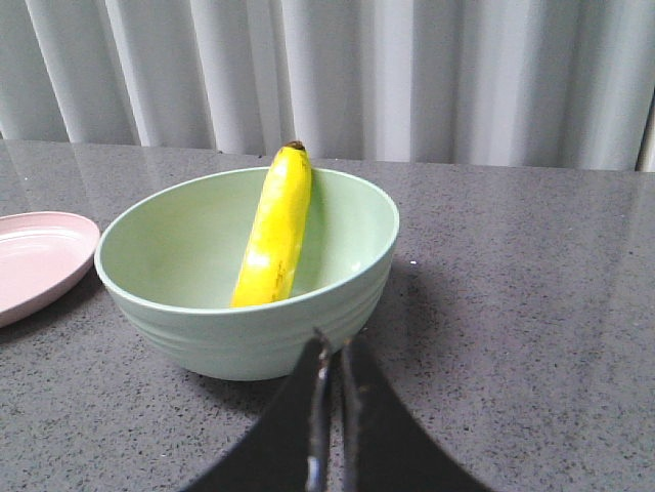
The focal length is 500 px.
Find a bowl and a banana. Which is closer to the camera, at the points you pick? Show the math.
Bowl: at (205, 337), depth ≈ 26.3 cm
Banana: at (274, 231), depth ≈ 36.9 cm
Depths: 26.3 < 36.9
Closer to the camera: bowl
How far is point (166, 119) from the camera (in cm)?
77.6
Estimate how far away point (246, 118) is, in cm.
73.8
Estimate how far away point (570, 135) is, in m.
0.627
